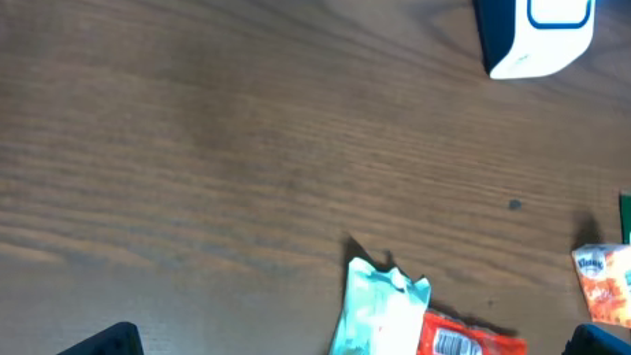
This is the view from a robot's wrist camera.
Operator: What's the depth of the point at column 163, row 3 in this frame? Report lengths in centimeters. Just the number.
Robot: 36.8
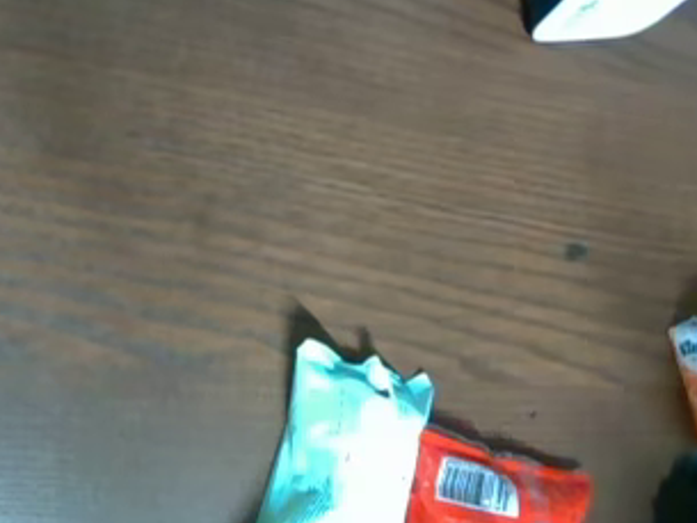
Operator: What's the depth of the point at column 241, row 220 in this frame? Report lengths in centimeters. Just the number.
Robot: 37.0
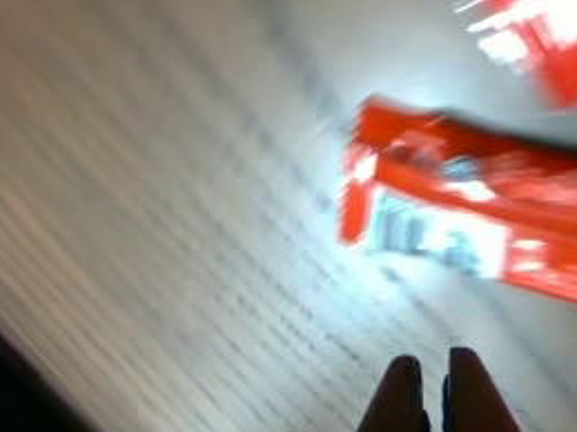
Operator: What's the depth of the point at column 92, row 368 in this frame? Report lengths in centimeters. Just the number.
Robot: 23.2
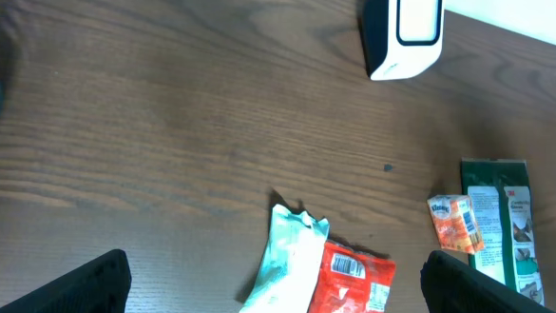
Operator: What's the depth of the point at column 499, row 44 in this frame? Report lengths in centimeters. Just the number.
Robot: 54.6
